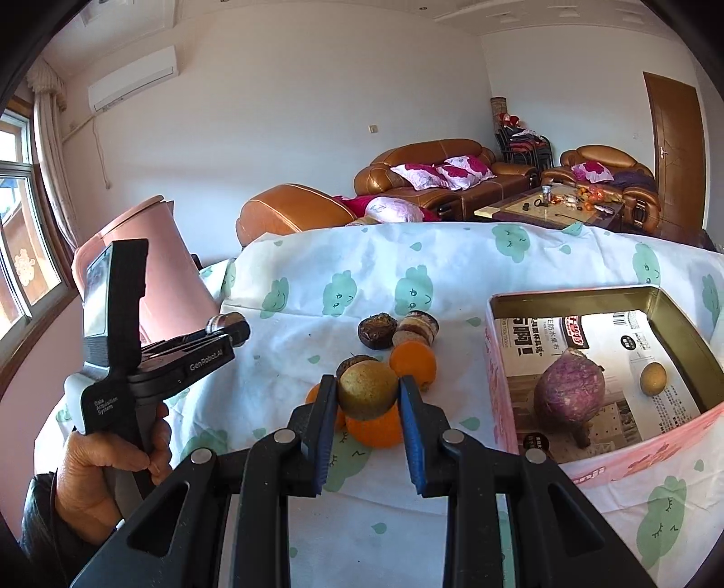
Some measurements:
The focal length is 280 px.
The oranges at (x=413, y=364) — depth?
(1) 673 mm
(2) 200 mm
(3) 367 mm
(4) 109 mm
2
Quick check: how far is the round yellow-brown fruit at (x=368, y=391) from the purple root vegetable at (x=568, y=392)?
(1) 114 mm
(2) 233 mm
(3) 27 mm
(4) 56 mm
1
Quick one: depth of the purple root vegetable at (x=568, y=392)?
(1) 70 mm
(2) 40 mm
(3) 120 mm
3
How much is the distance from pixel (x=487, y=171) to the oranges at (x=413, y=364)?
(1) 12868 mm
(2) 6378 mm
(3) 3161 mm
3
Of pixel (x=456, y=322) and the round yellow-brown fruit at (x=368, y=391), which sits deeper in the scene?
(1) pixel (x=456, y=322)
(2) the round yellow-brown fruit at (x=368, y=391)
1
Along the camera's viewing axis, how much farther is pixel (x=276, y=128) than pixel (x=282, y=327)?
(1) 1616 mm
(2) 944 mm
1
